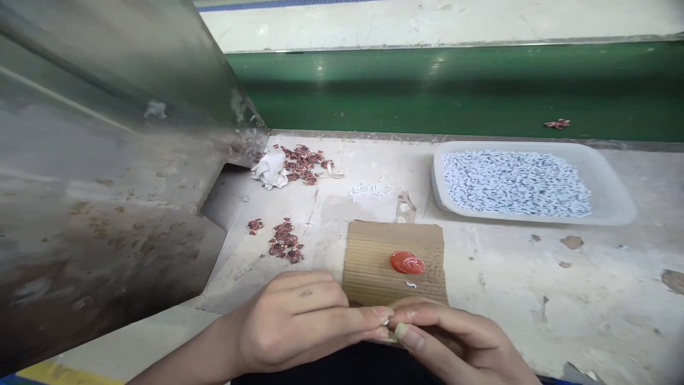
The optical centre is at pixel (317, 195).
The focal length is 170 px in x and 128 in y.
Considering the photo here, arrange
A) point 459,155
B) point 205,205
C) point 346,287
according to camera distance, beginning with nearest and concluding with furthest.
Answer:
point 346,287 < point 459,155 < point 205,205

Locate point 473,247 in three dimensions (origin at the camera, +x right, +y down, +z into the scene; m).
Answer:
(0.229, 0.102, 0.249)

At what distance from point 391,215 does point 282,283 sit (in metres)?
0.210

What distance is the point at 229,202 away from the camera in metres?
0.315

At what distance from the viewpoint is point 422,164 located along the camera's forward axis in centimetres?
30.8

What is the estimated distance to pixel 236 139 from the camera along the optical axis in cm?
26.4

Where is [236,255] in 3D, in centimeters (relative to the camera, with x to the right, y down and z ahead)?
(-13.2, 13.1, 27.3)

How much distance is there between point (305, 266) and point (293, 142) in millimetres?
305

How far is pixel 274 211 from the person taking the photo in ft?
0.980

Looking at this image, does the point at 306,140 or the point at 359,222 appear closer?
the point at 359,222

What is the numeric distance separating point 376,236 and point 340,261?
0.074 meters

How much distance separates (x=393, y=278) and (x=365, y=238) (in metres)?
0.078

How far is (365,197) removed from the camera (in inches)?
11.51

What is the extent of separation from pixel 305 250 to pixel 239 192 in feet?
0.613

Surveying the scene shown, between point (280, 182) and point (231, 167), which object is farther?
point (231, 167)

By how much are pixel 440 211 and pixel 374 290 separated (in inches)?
7.50

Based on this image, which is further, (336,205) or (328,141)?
(328,141)

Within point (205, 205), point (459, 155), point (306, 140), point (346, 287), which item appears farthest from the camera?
point (306, 140)

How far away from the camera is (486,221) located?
262 mm

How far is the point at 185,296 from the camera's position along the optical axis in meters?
0.225

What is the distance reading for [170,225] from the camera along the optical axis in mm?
185

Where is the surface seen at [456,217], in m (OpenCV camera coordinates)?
(0.220, 0.048, 0.269)

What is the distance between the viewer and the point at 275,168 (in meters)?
0.286
